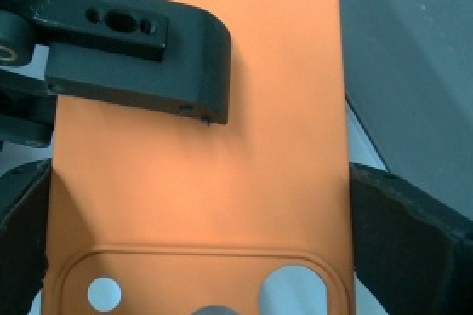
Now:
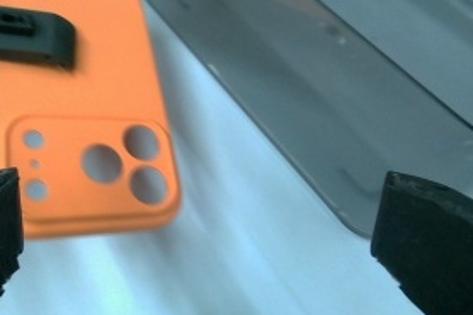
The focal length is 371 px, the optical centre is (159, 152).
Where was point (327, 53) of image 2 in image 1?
out of view
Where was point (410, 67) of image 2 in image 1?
out of view
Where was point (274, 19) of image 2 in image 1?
[442, 30]
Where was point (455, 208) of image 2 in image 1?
on the gripper
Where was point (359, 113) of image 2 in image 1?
out of view
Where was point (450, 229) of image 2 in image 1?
on the gripper
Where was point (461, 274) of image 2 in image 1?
on the gripper
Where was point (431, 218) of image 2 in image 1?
on the gripper
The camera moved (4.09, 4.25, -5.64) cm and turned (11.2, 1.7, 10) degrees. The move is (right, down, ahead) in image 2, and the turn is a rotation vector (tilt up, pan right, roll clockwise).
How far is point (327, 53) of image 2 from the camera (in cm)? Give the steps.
Same point in image 1: out of view, so can't triangulate
Estimated depth ≈ 22.2 cm
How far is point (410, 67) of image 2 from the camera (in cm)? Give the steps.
Same point in image 1: out of view, so can't triangulate
Estimated depth ≈ 21.2 cm
